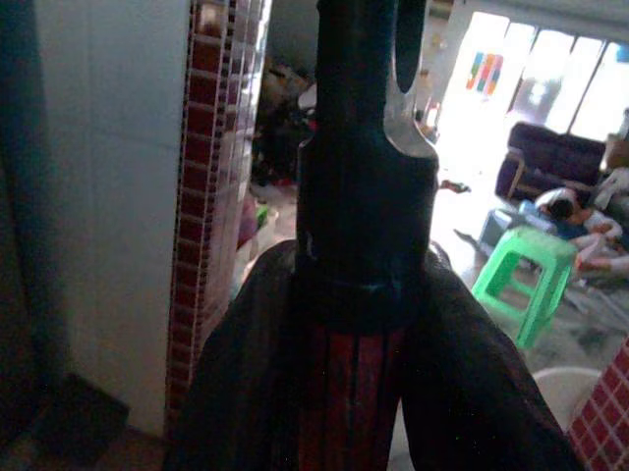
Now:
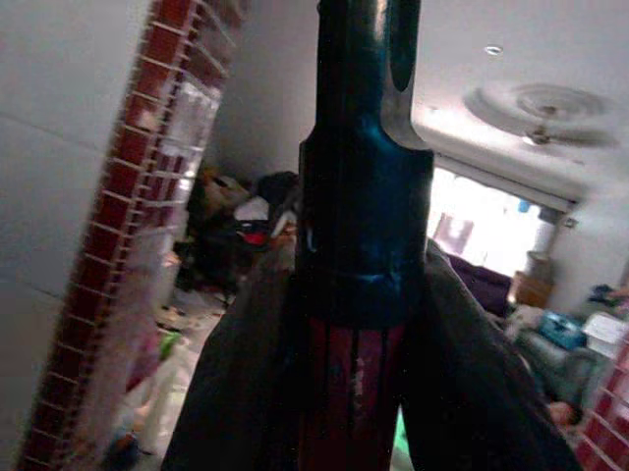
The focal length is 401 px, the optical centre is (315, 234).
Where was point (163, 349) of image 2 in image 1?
[259, 218]
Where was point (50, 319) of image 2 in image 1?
[167, 168]
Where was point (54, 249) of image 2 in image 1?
[158, 101]
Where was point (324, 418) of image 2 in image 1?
on the gripper
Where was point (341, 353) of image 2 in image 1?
on the gripper
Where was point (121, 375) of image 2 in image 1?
[232, 223]
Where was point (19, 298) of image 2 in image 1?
[138, 154]
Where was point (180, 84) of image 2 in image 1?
out of view
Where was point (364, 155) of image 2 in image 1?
on the gripper
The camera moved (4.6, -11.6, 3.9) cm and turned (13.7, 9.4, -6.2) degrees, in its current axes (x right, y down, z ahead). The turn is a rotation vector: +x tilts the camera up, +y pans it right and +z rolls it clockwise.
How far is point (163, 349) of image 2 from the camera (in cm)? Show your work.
Match in image 1: (259, 218)
Lens distortion: small
Without the rotation = (259, 218) rotated by (-13.7, -9.4, 6.2) degrees = (185, 306)
Disparity in y = 306 - 349 = -43 px
Pixels from centre = 306 - 234 = 72 px
Depth = (focal length × move down - pixels from centre × move ahead) / disparity = (401 × (-11.6) - 72 × 3.9) / (-43) = (-4651.6 - 280.8) / (-43) = -4932.4 / (-43) = 114.7 cm
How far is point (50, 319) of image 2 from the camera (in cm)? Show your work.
Match in image 1: (167, 168)
Lens distortion: small
Without the rotation = (167, 168) rotated by (-13.7, -9.4, 6.2) degrees = (93, 243)
Disparity in y = 243 - 319 = -76 px
Pixels from centre = 243 - 234 = 9 px
Depth = (focal length × move down - pixels from centre × move ahead) / disparity = (401 × (-11.6) - 9 × 3.9) / (-76) = (-4651.6 - 35.1) / (-76) = -4686.7 / (-76) = 61.7 cm
